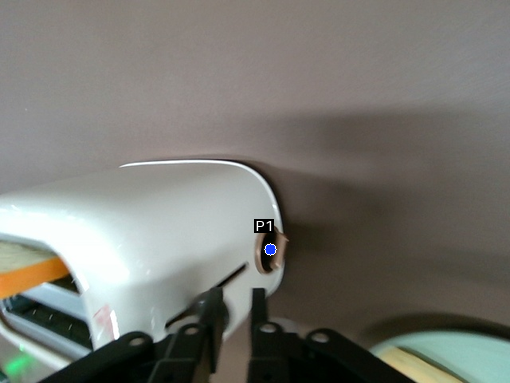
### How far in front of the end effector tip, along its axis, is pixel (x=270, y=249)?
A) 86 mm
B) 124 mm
A

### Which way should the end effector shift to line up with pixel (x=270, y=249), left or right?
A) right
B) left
A

